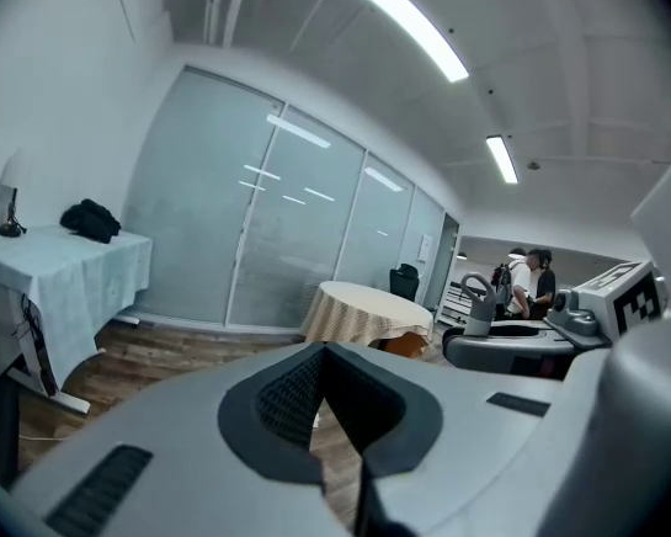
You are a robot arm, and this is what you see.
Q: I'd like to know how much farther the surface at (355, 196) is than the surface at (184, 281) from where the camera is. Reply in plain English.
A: Just about 0.76 m.
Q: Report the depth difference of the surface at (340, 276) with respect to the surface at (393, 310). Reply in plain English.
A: 0.90 m farther.
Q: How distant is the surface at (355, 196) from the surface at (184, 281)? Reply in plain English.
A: About 1.99 m apart.
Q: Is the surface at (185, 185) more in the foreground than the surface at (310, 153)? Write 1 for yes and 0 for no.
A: 1
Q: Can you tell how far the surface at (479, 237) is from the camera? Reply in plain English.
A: About 3.56 m from the camera.
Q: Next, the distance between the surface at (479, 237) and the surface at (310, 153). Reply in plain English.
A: Around 3.94 m, point to point.
